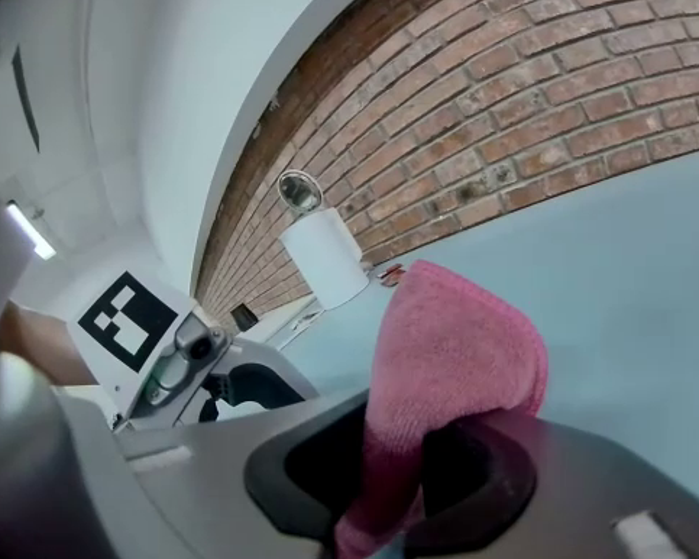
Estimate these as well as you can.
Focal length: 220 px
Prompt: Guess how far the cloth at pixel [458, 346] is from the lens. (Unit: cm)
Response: 8.1cm

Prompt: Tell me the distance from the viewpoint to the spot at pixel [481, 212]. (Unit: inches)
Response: 17.2in

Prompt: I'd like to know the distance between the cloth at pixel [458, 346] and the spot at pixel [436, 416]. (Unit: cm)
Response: 3.0cm

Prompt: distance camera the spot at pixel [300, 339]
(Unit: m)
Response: 0.467m

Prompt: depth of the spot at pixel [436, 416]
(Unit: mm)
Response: 67mm

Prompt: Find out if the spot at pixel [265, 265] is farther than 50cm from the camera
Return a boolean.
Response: true

